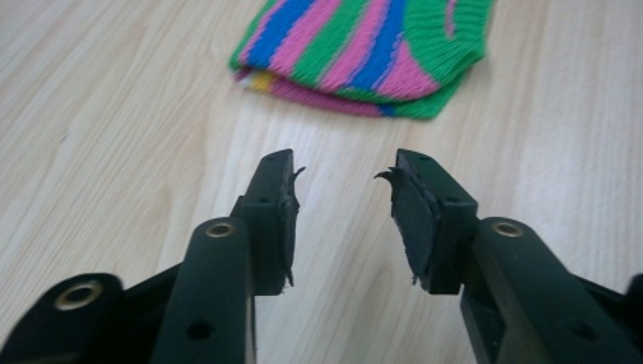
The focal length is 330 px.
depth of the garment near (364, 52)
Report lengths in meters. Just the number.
0.178

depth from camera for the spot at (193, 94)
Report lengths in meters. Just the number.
0.214

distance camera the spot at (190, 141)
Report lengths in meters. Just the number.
0.198

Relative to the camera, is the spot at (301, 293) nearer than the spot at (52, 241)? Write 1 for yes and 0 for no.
1

